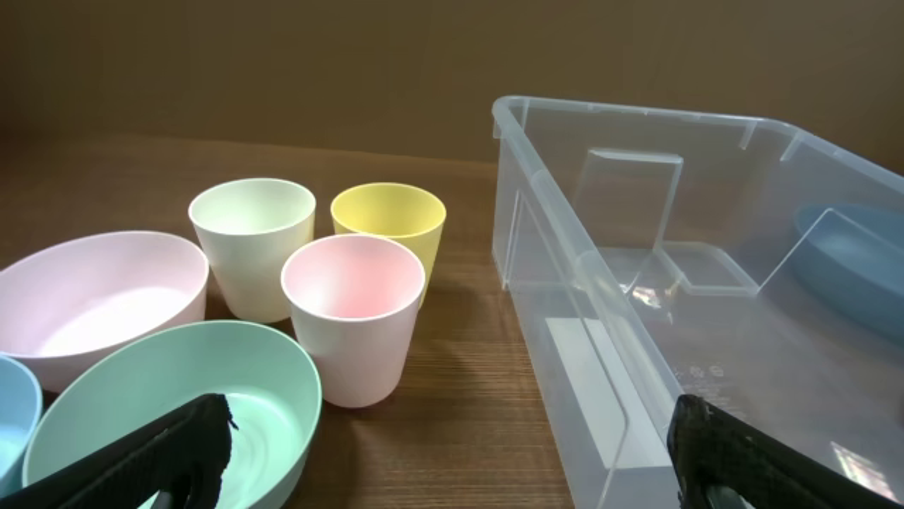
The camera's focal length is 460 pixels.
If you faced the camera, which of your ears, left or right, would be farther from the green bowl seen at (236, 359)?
left
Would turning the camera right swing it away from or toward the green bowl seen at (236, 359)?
away from
